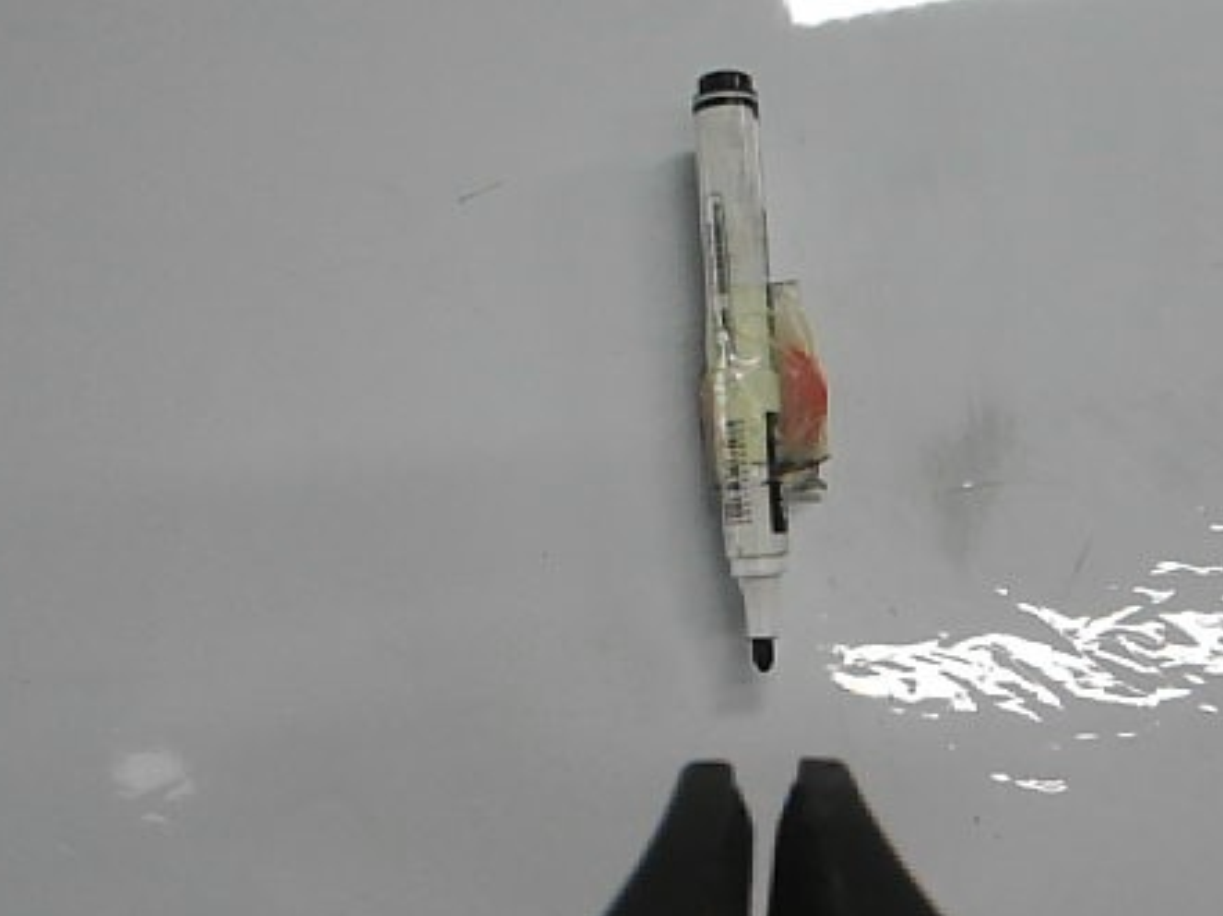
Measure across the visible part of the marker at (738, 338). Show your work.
Actual span ≈ 13.3 cm
Edges: (723, 73), (757, 664)
Span in pixels = √((757 - 723)² + (664 - 73)²) = 592 px
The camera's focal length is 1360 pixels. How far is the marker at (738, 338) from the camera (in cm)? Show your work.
Depth = focal length × actual span / span in pixels = 1360 × 13.3 / 592 = 30.6 cm
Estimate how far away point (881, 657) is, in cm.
32.5
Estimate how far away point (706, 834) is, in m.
0.098
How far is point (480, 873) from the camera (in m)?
0.322
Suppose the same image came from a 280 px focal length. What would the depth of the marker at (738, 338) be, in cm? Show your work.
Depth = focal length × actual span / span in pixels = 280 × 13.3 / 592 = 6.3 cm
